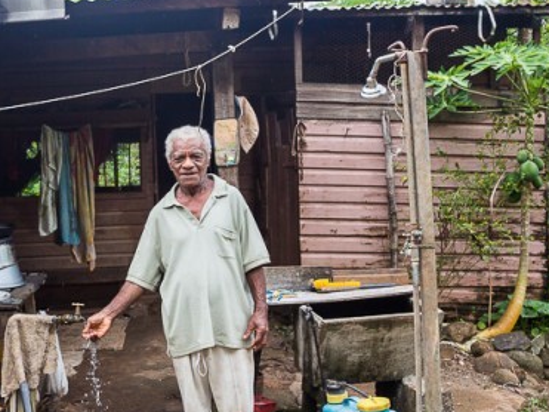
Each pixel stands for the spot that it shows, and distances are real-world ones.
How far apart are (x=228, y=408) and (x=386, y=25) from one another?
19.8ft

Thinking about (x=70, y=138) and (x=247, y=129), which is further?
(x=70, y=138)

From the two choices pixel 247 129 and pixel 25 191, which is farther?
pixel 25 191

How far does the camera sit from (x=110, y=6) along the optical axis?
6.04m

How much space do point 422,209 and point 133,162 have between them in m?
6.55

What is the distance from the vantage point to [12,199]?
8.87 meters

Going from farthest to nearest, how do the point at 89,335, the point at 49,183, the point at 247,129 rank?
the point at 49,183 > the point at 247,129 > the point at 89,335

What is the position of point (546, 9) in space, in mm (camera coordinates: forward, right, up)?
(8170, 2913, 2136)

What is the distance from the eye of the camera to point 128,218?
9.24 meters

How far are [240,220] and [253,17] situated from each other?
411cm

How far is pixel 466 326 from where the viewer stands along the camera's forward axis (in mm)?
8388

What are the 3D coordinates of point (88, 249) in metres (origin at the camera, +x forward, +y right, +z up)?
(8.62, -2.52, -0.58)

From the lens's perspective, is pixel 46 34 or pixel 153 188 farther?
pixel 153 188

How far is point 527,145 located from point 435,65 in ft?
5.60

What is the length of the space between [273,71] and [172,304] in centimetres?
621

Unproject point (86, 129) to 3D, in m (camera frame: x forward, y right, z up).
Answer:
(8.72, -2.55, 1.04)

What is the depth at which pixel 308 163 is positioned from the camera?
319 inches

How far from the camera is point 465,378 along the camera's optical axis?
729cm

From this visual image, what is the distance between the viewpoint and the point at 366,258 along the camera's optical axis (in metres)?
8.29

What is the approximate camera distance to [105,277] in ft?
29.7

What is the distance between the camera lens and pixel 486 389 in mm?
7009

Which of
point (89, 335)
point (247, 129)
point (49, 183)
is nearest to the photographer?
point (89, 335)

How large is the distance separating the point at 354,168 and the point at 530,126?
6.62 ft
